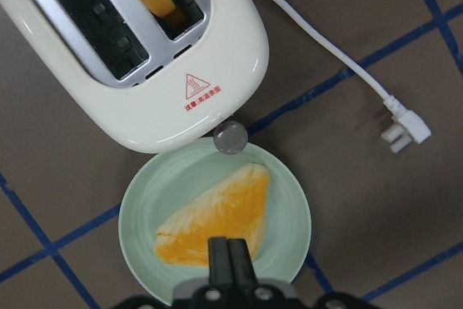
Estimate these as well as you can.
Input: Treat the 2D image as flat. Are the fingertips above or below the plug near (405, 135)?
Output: below
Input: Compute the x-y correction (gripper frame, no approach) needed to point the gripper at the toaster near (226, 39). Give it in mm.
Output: 4 millimeters to the right / 100 millimeters up
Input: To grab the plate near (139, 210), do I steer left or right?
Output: left
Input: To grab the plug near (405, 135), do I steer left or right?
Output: right
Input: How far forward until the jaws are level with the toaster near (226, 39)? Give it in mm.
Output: 85 millimeters
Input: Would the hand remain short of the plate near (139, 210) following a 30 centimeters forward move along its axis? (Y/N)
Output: N
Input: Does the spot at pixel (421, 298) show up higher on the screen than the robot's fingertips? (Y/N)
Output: N
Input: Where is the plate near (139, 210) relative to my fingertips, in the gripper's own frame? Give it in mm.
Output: 76 millimeters to the left / 59 millimeters down / 243 millimeters forward
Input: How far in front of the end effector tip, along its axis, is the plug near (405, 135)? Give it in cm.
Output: 23.0 centimeters
